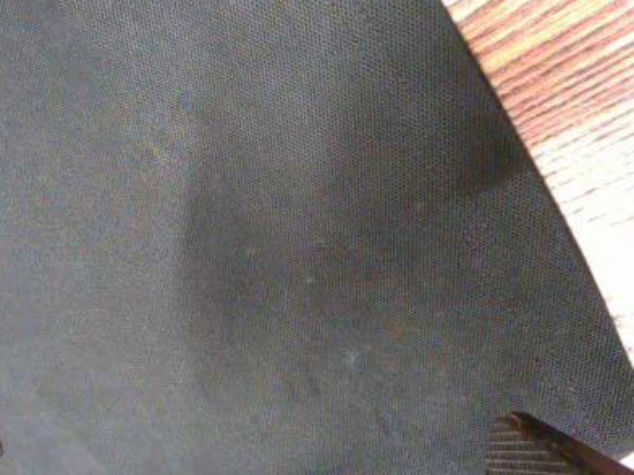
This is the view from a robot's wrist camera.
Prompt: Is the grey garment at pixel x=144, y=214 still farther away than 2.2 inches along the line the tool tip is pointing?
[A] Yes
[B] No
Response: A

Prompt: How far do I shift left or right to line up with the grey garment at pixel x=144, y=214?
[A] 1.2 inches to the left
[B] 1.2 inches to the right
Response: A

Prompt: Tell me whether the grey garment at pixel x=144, y=214 is above or below the gripper axis in the wrist view, and how far.
Response: 0.5 inches up.

